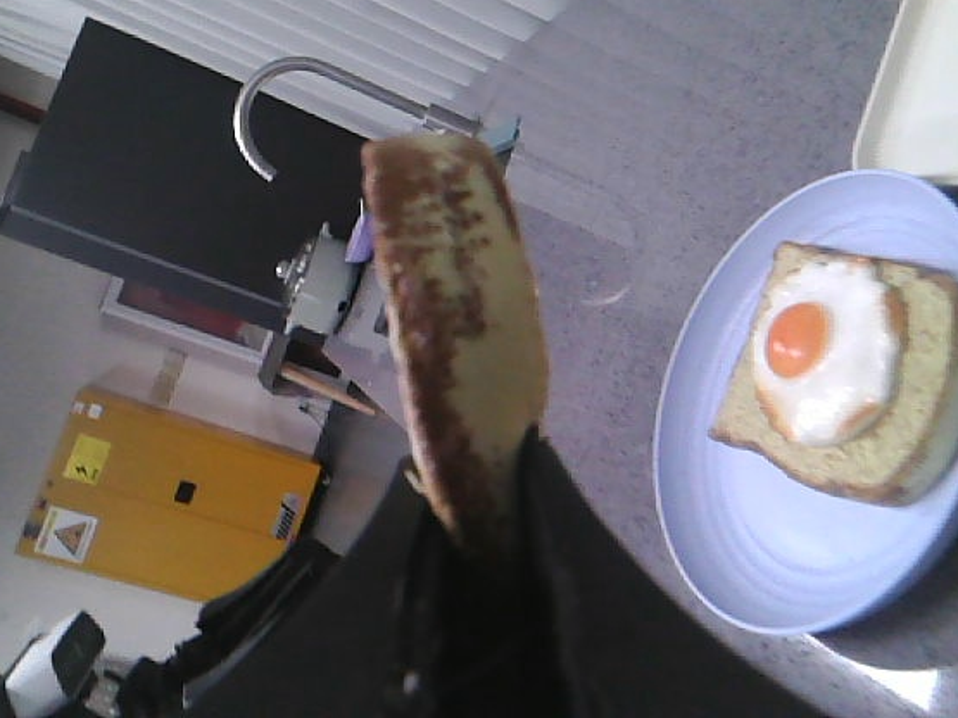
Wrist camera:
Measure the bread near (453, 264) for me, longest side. 0.055m
